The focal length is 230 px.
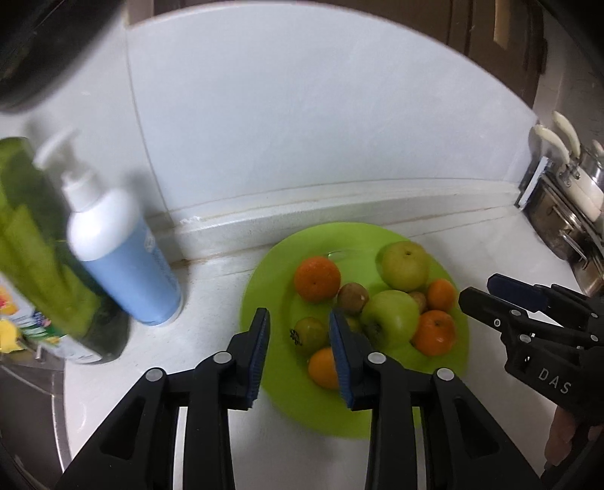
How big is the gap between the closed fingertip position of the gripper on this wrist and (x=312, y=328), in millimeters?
46

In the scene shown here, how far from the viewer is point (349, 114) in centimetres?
18.4

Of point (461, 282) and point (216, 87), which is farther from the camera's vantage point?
point (461, 282)

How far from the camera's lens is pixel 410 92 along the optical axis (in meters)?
0.173

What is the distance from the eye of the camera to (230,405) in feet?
0.214

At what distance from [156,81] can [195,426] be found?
0.205m

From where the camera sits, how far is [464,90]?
0.563 feet

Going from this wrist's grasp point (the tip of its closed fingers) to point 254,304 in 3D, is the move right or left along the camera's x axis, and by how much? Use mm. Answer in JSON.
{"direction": "left", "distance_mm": 38}

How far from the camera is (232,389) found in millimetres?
67

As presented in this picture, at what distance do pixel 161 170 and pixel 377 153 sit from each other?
0.721 ft

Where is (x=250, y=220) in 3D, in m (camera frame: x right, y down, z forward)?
(-0.049, -0.036, 0.231)

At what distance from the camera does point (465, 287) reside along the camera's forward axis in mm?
233

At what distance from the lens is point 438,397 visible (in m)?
0.053

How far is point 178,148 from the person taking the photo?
0.162 metres

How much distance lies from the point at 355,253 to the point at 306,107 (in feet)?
0.514

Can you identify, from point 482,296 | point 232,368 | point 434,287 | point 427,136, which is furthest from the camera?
point 427,136

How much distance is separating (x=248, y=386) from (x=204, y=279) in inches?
7.18

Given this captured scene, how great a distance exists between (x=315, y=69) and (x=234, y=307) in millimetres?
225

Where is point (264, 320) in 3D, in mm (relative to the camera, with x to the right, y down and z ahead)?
(-16, 31, 107)

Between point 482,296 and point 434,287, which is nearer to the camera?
point 482,296

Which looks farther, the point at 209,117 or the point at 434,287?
the point at 434,287

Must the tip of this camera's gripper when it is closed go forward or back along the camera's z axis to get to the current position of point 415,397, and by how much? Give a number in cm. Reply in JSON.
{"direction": "back", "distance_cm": 6.8}

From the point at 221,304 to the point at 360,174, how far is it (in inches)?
7.95

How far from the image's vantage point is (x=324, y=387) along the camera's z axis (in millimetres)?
152

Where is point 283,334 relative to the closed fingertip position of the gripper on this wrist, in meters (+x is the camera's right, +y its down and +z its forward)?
(-0.012, 0.031, 0.054)

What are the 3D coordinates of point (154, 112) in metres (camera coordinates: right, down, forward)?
(-0.114, -0.113, 0.130)

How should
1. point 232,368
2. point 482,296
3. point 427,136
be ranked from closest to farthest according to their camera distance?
point 232,368, point 482,296, point 427,136
